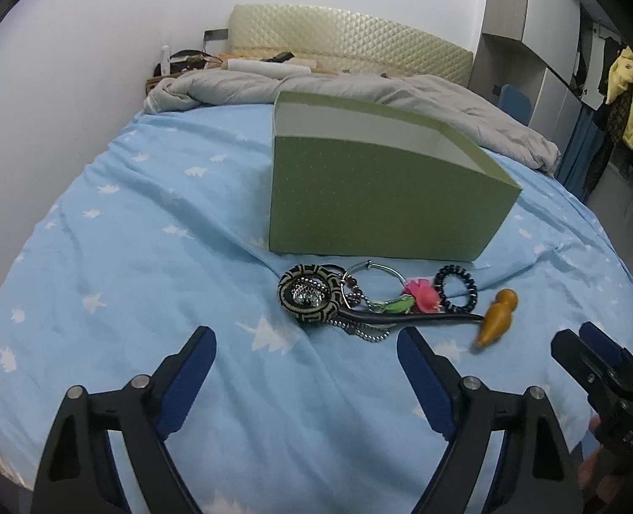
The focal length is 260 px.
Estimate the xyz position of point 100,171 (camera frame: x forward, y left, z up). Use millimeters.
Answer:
(304, 362, 147)

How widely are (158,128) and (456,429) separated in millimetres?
640

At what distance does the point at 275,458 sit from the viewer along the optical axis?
0.365 ft

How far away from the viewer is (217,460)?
0.104 metres

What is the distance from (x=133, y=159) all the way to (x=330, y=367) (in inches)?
16.87

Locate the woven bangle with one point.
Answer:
(307,296)

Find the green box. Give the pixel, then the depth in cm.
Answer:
(376, 206), 20.0 cm

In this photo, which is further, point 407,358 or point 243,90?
point 243,90

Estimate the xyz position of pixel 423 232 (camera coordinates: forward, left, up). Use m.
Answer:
(0.224, -0.100, 0.023)

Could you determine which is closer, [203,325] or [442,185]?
[203,325]

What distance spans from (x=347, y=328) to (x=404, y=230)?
0.101 m

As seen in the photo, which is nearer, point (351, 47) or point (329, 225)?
point (329, 225)

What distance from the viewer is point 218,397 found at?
0.432ft

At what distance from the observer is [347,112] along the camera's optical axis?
11.56 inches

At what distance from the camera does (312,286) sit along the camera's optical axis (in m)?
0.190

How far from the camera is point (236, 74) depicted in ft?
1.915

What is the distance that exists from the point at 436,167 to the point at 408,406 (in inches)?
6.96

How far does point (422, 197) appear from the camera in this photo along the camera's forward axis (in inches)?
7.79

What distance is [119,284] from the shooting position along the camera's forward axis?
0.174 metres
